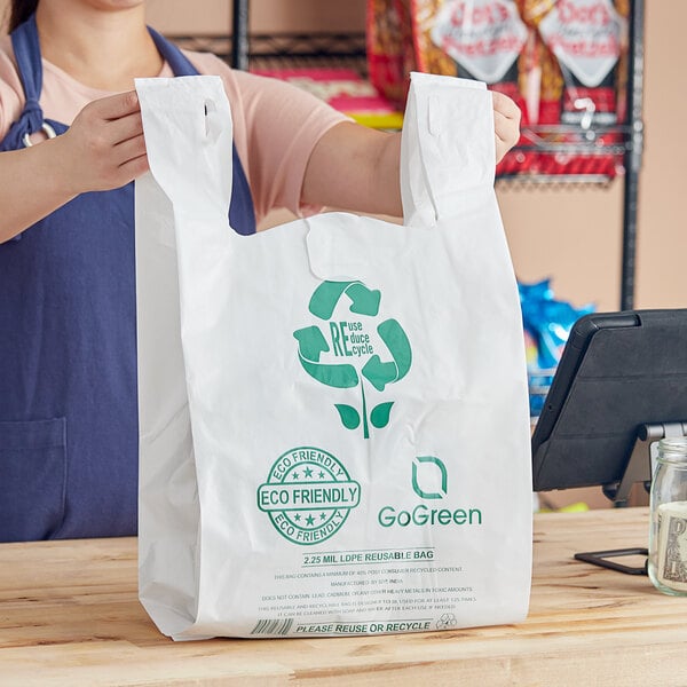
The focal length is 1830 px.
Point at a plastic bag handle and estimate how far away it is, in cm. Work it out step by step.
Pixel: (444, 147)
Edges: (431, 226), (456, 79)
Size in the image = sqrt((456 - 431)^2 + (226 - 79)^2) = 149 px
True size: about 14.0 cm
Depth = focal length * true size / size in the image = 1830 * 14.0 / 149 = 171.9 cm
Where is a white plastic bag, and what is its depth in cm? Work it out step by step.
Pixel: (329, 391)
Edges: (219, 79), (352, 633)
Size in the image = sqrt((352 - 219)^2 + (633 - 79)^2) = 570 px
True size: about 50.8 cm
Depth = focal length * true size / size in the image = 1830 * 50.8 / 570 = 163.1 cm
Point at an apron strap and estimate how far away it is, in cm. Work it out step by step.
Pixel: (29, 76)
Edges: (26, 20), (31, 133)
Size in the image = sqrt((31 - 26)^2 + (133 - 20)^2) = 113 px
True size: about 14.1 cm
Depth = focal length * true size / size in the image = 1830 * 14.1 / 113 = 228.3 cm
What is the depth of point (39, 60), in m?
2.289
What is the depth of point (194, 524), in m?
1.612
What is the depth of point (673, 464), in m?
1.789
